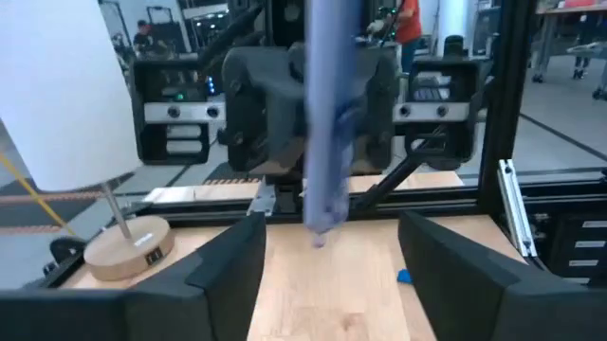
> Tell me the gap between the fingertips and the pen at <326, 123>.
1.6 inches away.
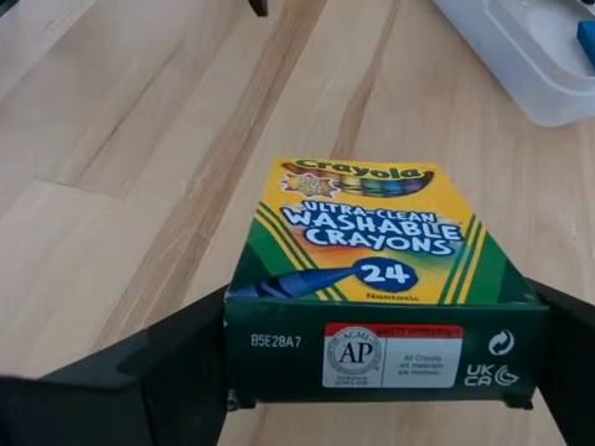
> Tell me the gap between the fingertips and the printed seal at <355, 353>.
1.1 inches away.
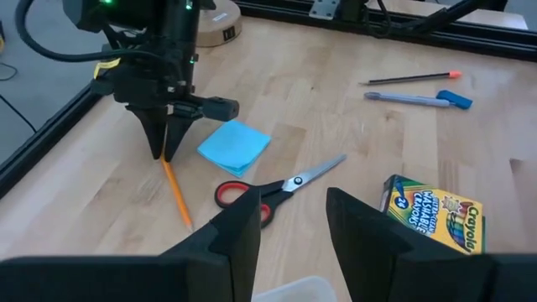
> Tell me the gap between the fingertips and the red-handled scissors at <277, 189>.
9.3 inches away.
